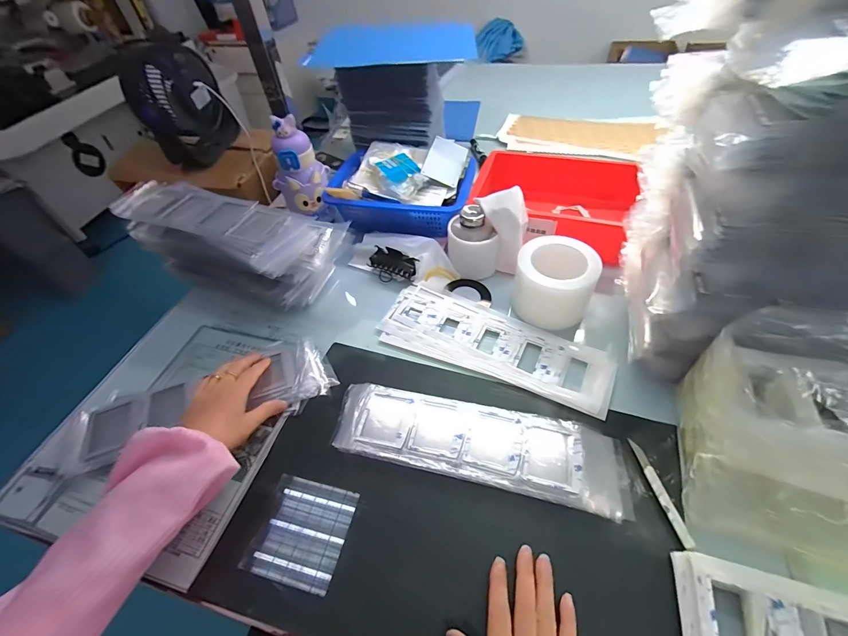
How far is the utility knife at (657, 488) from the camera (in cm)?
37.9
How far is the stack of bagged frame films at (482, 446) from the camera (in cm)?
41.7
